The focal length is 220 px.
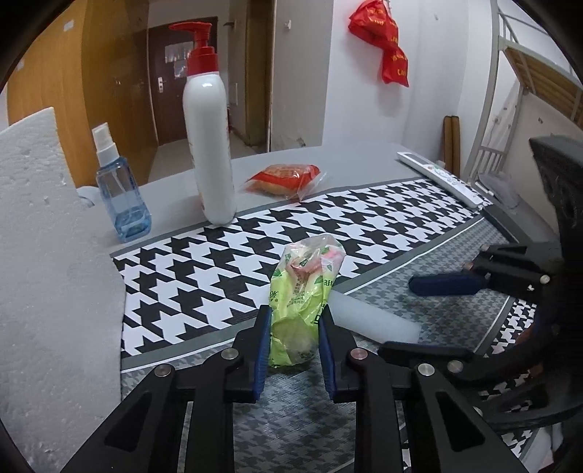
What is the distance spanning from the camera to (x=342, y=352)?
0.080m

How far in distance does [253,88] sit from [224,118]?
2.545m

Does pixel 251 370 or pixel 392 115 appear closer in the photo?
pixel 251 370

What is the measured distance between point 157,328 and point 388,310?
0.562 ft

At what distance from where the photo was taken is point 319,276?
12.0cm

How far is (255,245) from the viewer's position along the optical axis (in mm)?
198

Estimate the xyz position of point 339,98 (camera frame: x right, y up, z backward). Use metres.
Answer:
(0.260, 0.877, -1.030)

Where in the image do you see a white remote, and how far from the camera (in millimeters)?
(443, 178), 307 millimeters

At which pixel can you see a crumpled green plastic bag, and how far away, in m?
(304, 298), 0.111 m

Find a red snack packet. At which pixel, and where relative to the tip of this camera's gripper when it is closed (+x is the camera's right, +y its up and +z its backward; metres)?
(282,178), offset (-0.012, 0.119, -0.116)

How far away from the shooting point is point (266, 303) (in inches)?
6.15

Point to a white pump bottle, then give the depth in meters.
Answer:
[210, 146], 0.158 meters

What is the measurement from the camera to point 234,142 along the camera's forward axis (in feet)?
8.519

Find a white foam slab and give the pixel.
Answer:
(47, 226)

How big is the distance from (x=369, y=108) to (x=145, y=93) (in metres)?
2.809

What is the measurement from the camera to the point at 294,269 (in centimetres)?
12.8

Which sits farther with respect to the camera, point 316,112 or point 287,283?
point 316,112

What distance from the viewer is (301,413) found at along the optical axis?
10.3 cm

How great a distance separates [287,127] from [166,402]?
1780mm

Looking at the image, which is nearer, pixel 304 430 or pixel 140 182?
pixel 304 430

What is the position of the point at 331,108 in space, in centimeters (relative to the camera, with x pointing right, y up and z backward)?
(21.4, 81.5, -106.4)

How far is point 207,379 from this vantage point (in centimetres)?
6.3

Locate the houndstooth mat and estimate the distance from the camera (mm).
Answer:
[226, 269], 177 mm
